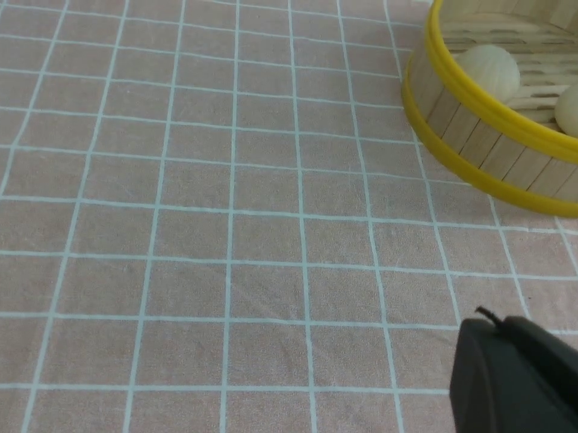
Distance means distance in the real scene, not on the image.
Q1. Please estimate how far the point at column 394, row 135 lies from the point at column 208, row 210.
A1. 165 mm

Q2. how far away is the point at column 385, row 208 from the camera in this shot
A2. 384 mm

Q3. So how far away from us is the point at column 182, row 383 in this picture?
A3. 290 mm

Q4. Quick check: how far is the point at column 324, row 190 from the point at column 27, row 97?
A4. 225 mm

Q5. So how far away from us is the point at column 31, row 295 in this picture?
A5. 306 mm

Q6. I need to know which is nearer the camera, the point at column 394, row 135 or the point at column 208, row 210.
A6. the point at column 208, row 210

